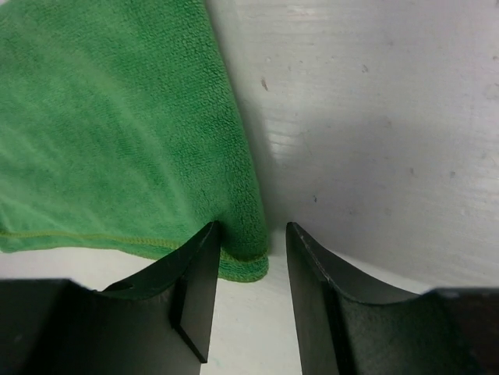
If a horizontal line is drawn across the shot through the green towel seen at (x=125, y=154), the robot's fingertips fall below it.
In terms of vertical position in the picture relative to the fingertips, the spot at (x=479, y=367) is further down.
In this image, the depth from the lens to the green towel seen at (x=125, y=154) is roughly 16 cm.
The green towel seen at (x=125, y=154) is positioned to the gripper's left.
